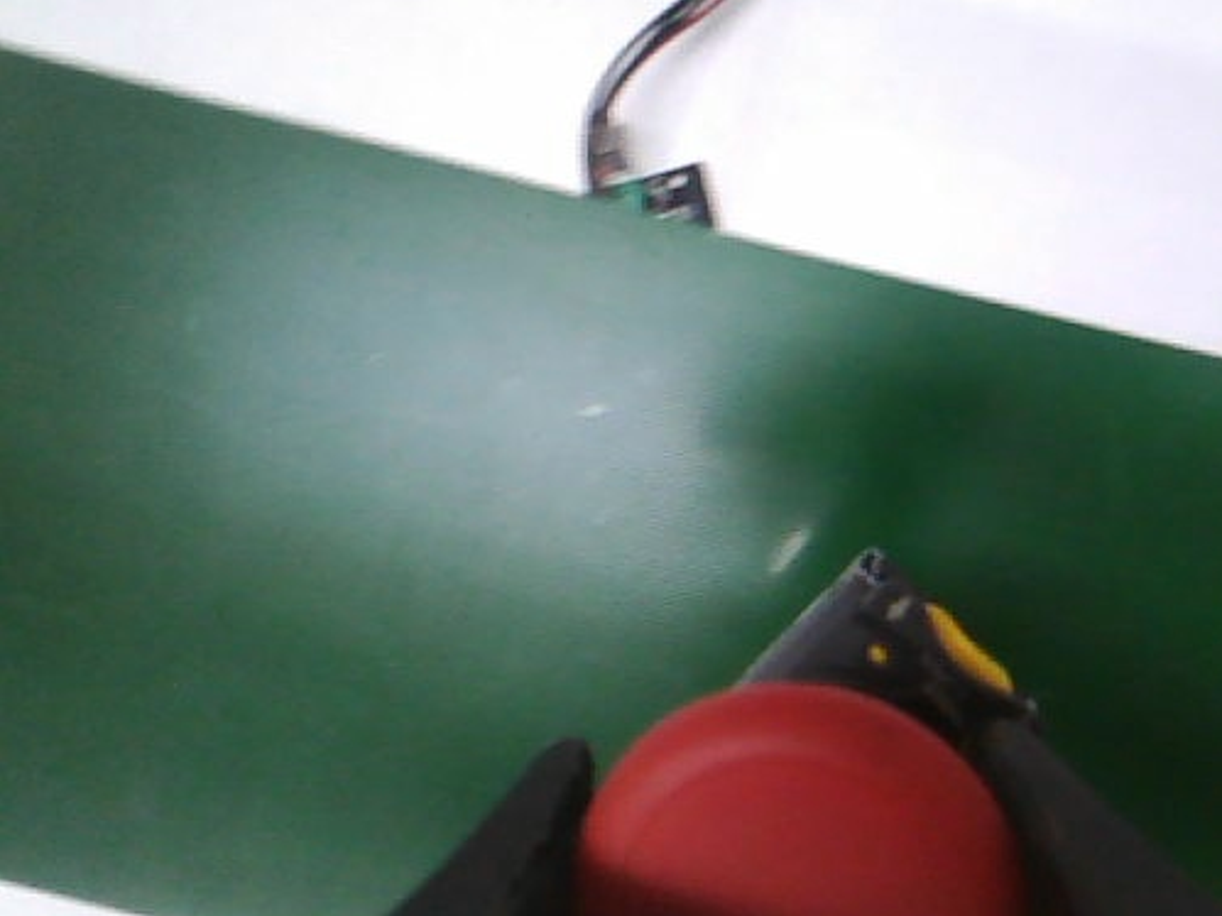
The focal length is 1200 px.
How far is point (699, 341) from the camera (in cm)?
22.0
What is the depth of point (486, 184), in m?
0.218
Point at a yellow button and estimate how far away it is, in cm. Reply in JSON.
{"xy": [968, 655], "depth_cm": 12.0}
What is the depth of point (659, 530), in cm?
22.2
